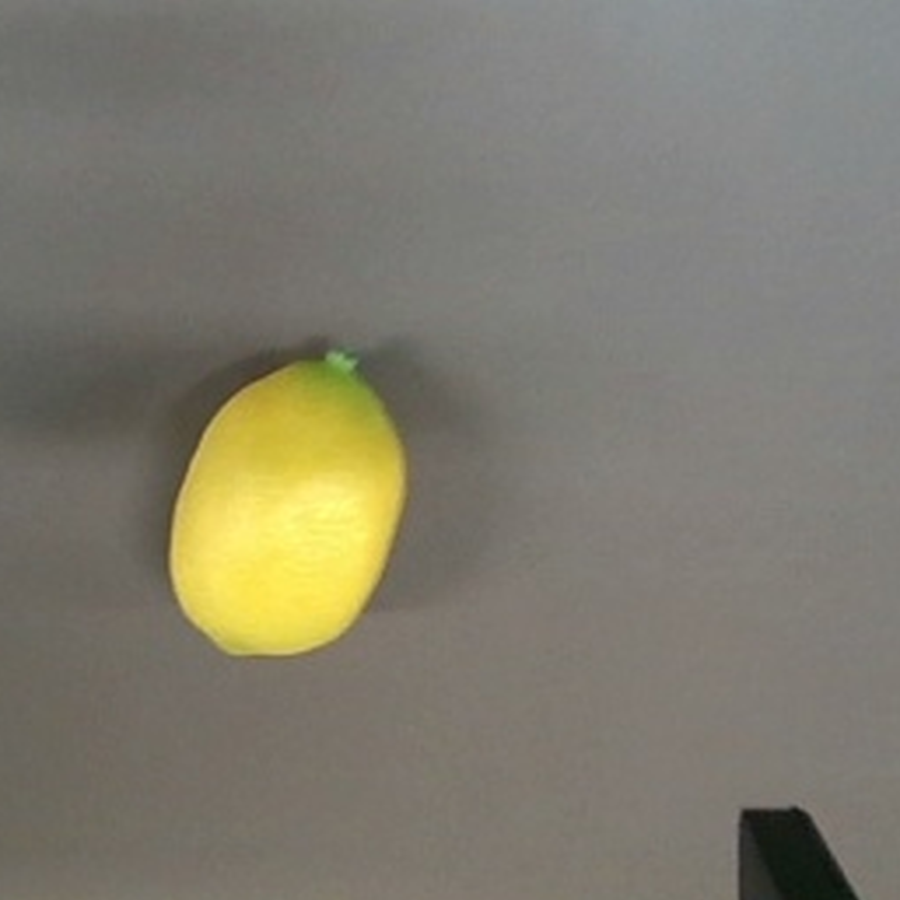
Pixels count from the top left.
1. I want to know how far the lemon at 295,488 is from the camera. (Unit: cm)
about 36.3 centimeters
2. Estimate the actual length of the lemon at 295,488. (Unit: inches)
about 3.4 inches
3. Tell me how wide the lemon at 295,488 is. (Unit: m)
about 0.059 meters
